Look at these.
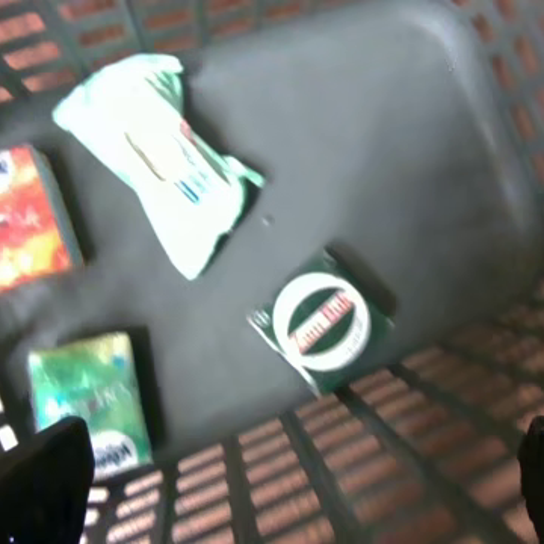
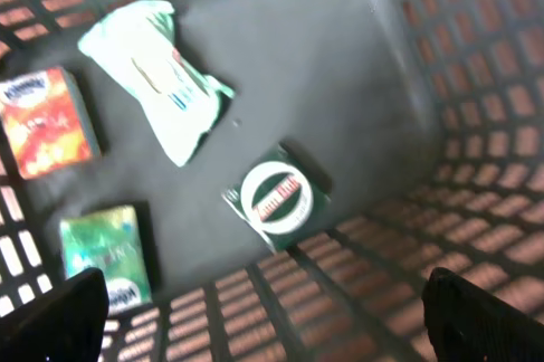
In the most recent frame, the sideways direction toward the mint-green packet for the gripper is left.
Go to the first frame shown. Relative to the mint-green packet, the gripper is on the right.
